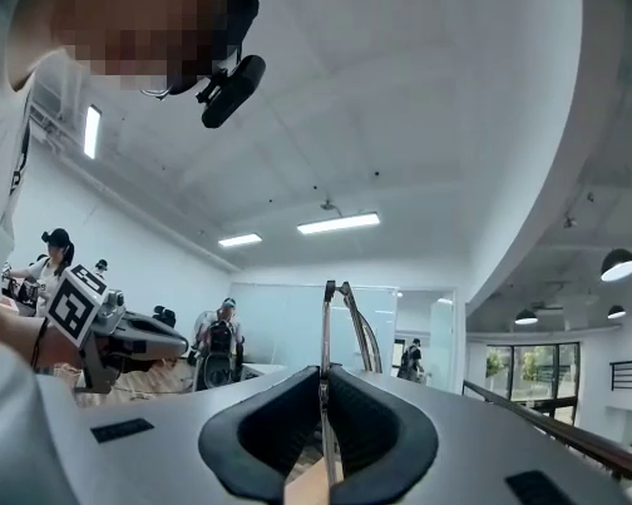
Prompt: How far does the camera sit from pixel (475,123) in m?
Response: 1.37 m

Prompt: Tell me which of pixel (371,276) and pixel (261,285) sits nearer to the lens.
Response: Pixel (371,276)

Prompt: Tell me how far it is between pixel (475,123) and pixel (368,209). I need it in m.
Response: 2.04 m

